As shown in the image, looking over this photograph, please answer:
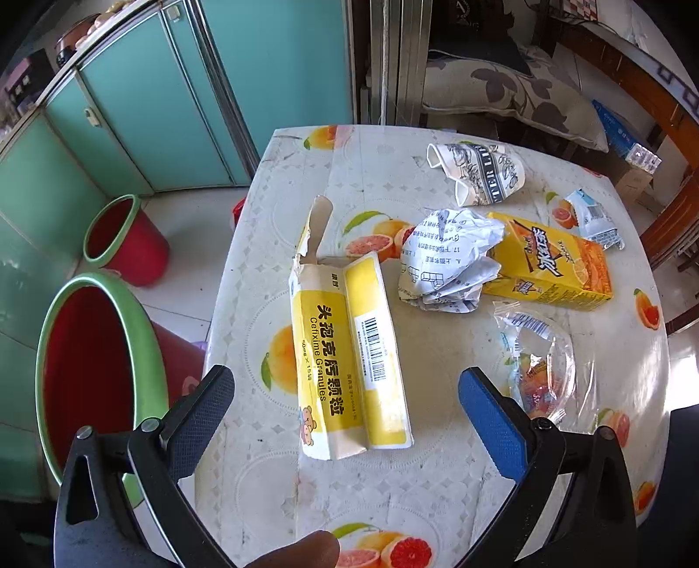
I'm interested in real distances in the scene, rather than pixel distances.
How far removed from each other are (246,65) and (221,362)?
620 mm

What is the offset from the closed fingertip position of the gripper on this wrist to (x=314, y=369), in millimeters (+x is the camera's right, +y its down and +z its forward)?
(-16, 10, 10)

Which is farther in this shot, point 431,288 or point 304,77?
point 304,77

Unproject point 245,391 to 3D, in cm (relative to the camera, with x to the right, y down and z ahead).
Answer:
(-7.1, 7.5, 17.4)

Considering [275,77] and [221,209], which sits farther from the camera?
[221,209]

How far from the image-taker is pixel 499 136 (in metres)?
0.48

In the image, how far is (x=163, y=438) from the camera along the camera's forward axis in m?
0.06

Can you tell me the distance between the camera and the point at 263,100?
51.6cm

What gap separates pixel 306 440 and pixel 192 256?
799mm

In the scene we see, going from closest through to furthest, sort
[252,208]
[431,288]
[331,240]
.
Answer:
[431,288]
[331,240]
[252,208]

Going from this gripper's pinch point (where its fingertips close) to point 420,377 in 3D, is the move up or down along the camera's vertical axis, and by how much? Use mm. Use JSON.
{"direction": "down", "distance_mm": 27}

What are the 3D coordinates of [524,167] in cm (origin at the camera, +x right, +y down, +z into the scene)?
(22.5, -15.0, 25.4)

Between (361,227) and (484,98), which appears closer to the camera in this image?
(361,227)

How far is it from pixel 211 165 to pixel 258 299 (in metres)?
0.77

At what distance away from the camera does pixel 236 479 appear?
5.72 inches

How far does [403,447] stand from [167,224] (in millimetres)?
1041

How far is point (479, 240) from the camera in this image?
5.17 inches

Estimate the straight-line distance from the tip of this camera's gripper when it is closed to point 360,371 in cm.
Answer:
2.8

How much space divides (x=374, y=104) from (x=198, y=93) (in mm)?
520

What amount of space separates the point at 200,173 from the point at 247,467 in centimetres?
92.4

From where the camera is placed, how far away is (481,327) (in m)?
0.18

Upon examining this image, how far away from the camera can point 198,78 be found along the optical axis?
441mm

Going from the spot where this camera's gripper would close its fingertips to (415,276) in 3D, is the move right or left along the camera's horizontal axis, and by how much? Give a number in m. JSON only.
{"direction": "right", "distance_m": 0.046}

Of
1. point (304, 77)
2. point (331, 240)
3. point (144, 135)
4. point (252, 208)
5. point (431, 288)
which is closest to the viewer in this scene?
point (431, 288)

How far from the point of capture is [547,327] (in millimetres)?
139

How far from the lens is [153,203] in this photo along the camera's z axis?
88.8cm

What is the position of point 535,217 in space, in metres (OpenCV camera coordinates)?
(0.200, -0.073, 0.223)
